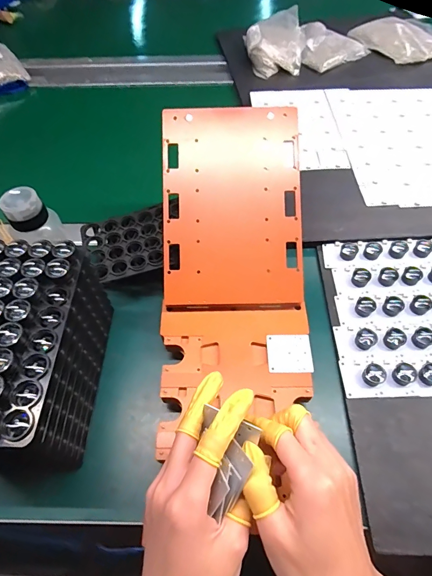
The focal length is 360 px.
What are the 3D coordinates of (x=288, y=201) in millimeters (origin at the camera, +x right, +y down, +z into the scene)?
(84, -100, 419)

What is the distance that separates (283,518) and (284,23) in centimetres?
89.5

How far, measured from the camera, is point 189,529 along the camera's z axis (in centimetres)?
21.5

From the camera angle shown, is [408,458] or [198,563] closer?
[198,563]

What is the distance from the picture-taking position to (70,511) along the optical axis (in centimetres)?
34.0

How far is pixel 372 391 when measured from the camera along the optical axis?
390mm

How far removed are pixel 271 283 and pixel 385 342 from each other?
15.4 cm

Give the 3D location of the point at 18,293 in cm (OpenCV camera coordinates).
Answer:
(-17.8, 0.6, 31.8)

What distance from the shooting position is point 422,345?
1.367 feet

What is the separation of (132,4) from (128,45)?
0.14 meters

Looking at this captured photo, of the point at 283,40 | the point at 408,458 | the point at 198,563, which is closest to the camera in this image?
the point at 198,563

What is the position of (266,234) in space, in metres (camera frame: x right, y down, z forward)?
(0.058, -0.062, 0.416)

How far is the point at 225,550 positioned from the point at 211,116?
0.43 meters

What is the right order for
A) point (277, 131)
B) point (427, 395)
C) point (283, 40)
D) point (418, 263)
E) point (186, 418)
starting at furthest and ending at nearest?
point (283, 40) > point (418, 263) > point (277, 131) > point (427, 395) > point (186, 418)

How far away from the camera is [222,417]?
247mm

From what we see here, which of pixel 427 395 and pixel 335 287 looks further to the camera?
pixel 335 287

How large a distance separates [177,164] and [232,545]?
376mm

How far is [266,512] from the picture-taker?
22.8 centimetres

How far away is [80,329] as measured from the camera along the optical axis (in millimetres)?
361

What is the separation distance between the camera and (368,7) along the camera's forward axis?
1.11 metres

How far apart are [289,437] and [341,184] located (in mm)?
435

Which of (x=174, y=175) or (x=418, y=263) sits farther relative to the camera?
(x=418, y=263)

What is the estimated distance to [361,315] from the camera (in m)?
0.44
